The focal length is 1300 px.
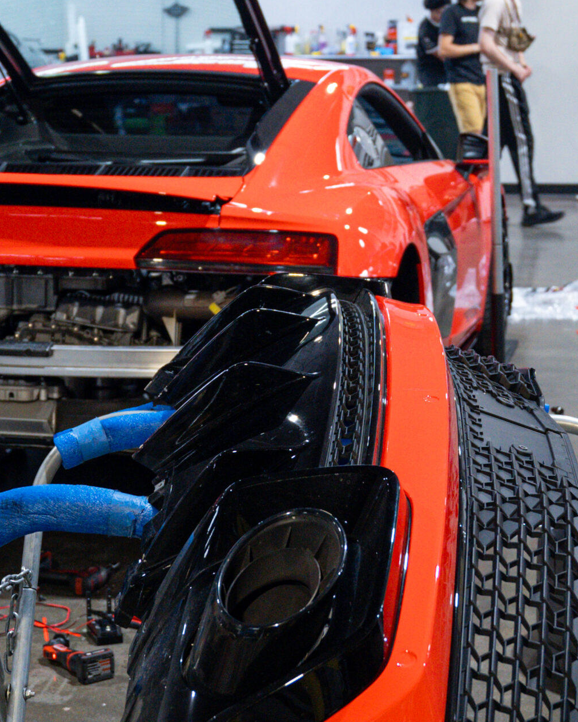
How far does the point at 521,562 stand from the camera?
140 cm

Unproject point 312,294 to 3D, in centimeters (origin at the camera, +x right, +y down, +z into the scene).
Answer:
(3, -10, 188)

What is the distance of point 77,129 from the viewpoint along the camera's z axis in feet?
14.2

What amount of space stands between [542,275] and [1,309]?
5414 mm

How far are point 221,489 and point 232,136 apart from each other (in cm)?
284

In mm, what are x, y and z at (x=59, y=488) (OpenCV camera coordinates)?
(-318, 177, 1812)

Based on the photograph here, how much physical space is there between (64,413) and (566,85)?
408 inches

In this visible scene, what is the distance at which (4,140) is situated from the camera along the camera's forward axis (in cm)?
420

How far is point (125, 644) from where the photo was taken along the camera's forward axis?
11.0 feet

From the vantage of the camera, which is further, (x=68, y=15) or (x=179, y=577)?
(x=68, y=15)

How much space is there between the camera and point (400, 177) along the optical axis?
437cm

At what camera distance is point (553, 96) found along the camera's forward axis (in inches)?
506

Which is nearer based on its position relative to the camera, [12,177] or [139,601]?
[139,601]

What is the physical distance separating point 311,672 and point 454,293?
3.45 m

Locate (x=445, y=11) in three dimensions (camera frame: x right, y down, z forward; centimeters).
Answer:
(123, -275, 1017)

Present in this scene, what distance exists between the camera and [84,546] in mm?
3930

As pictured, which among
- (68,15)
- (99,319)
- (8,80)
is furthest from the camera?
(68,15)

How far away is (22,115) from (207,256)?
4.46ft

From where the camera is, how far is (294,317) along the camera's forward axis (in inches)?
70.4

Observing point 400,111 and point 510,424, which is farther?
point 400,111

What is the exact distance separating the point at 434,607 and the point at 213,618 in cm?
21

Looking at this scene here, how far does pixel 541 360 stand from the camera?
20.3ft

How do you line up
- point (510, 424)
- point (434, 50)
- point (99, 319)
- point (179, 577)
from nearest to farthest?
point (179, 577)
point (510, 424)
point (99, 319)
point (434, 50)
